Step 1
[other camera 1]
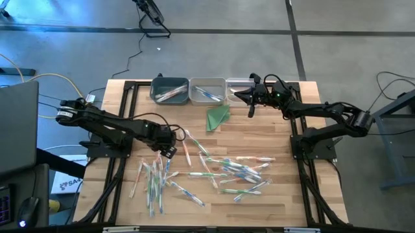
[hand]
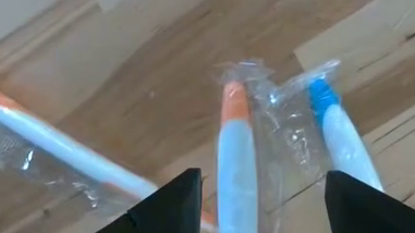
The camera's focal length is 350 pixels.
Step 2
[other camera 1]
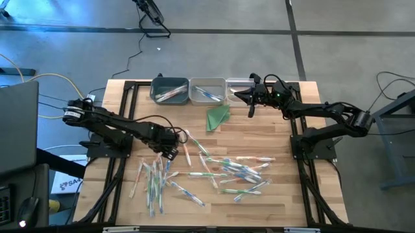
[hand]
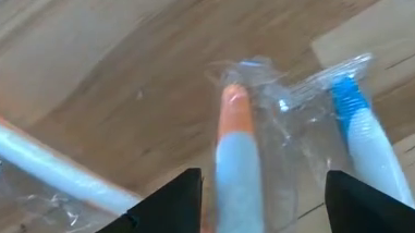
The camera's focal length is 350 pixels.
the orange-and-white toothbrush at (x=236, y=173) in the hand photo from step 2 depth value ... 106 mm
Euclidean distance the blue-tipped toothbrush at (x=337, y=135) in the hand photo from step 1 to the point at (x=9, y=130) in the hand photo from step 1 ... 114 mm
